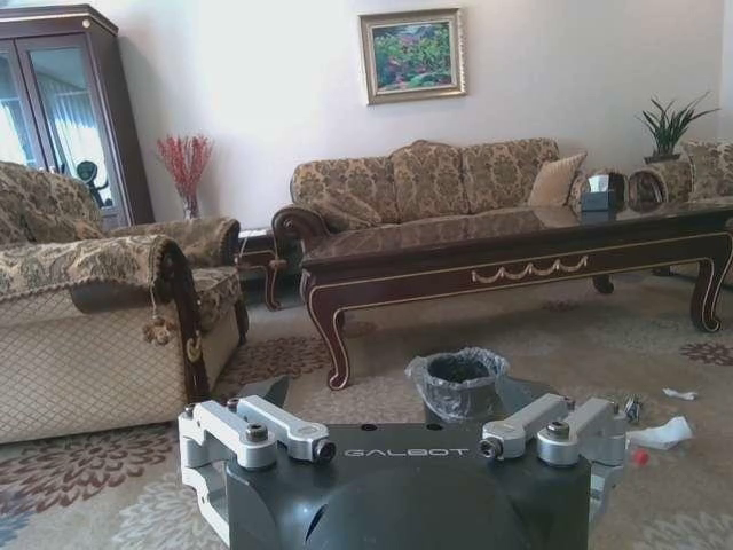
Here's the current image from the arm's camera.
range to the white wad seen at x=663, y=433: 1.13 metres.
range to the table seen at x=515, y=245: 1.66 metres.
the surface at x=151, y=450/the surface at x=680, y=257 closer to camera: The surface at x=151, y=450.
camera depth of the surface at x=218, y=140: 3.50 metres.
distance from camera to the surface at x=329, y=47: 3.43 metres.
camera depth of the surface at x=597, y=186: 2.03 metres.
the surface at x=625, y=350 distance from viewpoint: 1.75 metres.
